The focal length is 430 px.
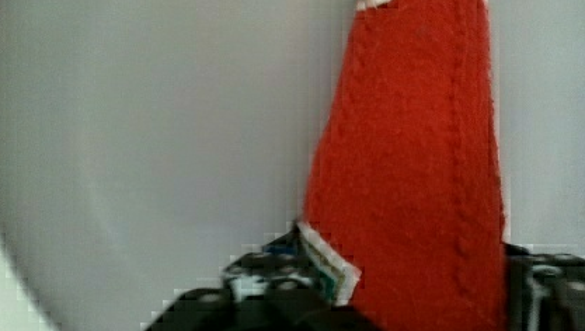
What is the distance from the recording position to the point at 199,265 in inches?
6.62

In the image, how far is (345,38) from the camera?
0.554 feet

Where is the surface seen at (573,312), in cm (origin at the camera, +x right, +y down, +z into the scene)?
(6.2, 3.2, 9.5)

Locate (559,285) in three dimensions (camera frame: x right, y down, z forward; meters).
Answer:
(0.070, 0.031, 0.113)

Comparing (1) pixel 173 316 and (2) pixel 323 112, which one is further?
(2) pixel 323 112

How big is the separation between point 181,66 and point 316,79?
52 mm

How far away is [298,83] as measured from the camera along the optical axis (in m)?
0.168

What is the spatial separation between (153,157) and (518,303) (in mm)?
133

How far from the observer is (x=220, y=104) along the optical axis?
0.546 ft

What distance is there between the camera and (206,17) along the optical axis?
0.165 metres

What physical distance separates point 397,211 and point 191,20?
104 millimetres

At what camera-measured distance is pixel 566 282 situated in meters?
0.112

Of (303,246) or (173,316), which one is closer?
(173,316)

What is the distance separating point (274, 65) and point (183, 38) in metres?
0.036

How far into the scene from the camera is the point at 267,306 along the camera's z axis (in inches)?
4.02

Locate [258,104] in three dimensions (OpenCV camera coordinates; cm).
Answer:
(-1.3, -2.4, 16.7)

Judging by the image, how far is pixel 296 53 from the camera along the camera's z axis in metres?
0.167

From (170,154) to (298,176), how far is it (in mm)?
50

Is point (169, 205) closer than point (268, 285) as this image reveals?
No

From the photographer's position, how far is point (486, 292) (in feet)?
0.456

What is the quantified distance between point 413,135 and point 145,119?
0.100 meters
